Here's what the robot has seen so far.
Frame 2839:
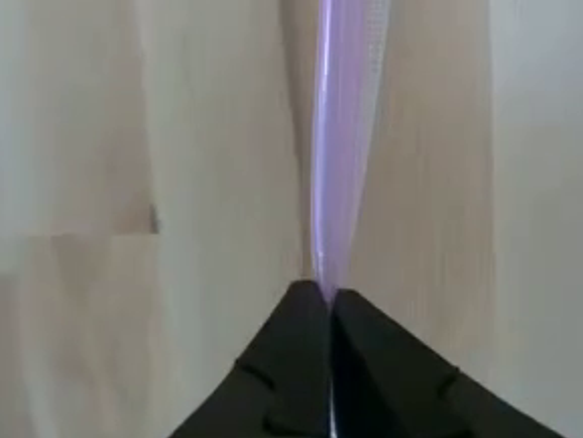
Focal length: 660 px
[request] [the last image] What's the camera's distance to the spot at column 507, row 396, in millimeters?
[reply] ~173 mm
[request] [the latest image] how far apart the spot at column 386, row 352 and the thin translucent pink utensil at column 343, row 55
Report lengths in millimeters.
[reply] ~96 mm
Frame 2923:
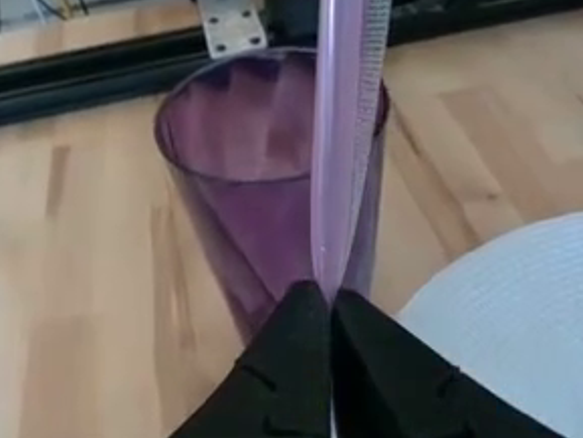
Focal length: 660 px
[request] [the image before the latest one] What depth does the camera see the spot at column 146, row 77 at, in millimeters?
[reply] ~164 mm
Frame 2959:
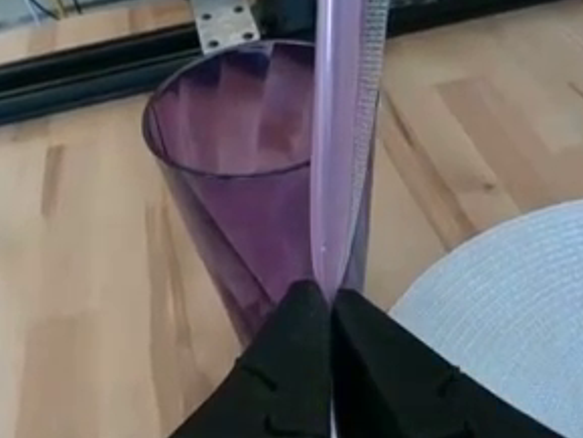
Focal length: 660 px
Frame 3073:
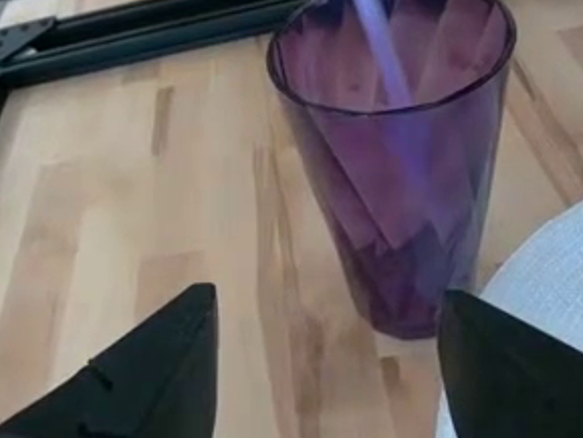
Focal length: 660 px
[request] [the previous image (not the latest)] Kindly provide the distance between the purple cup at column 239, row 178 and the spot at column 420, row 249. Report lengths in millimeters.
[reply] ~201 mm
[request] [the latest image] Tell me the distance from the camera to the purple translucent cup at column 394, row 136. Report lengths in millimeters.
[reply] ~215 mm
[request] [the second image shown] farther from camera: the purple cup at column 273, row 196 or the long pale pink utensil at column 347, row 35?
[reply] the purple cup
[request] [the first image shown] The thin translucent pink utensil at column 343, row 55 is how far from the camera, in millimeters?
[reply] ~159 mm
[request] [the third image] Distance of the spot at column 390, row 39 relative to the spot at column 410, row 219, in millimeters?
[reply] ~221 mm
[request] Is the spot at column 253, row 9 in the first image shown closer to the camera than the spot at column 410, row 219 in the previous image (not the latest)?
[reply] yes
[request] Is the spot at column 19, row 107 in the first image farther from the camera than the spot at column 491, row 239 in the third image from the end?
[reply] no
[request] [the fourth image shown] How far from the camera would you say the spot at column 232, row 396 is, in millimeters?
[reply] ~327 mm
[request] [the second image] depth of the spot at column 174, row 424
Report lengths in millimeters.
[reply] ~330 mm
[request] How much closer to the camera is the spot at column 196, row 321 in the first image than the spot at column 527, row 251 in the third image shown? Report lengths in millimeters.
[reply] 202 mm
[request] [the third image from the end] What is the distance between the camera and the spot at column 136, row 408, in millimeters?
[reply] ~338 mm
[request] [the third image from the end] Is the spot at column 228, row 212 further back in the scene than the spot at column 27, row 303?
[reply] no
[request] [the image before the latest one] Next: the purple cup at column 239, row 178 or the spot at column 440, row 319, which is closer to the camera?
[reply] the purple cup at column 239, row 178
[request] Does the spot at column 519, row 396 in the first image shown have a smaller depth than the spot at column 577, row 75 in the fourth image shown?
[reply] yes
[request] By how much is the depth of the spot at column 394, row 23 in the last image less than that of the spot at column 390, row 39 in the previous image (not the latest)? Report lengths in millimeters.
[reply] 293 mm
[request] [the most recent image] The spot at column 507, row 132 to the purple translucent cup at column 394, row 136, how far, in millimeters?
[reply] ~228 mm
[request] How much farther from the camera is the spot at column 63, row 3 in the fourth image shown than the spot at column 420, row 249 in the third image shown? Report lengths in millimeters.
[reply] 267 mm
